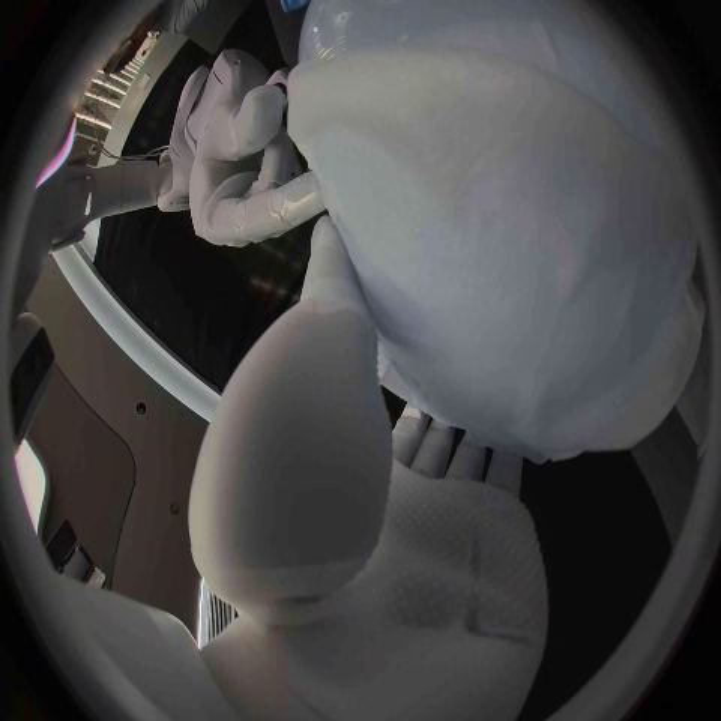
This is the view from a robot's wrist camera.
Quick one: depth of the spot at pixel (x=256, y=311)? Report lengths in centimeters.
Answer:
119.2 cm
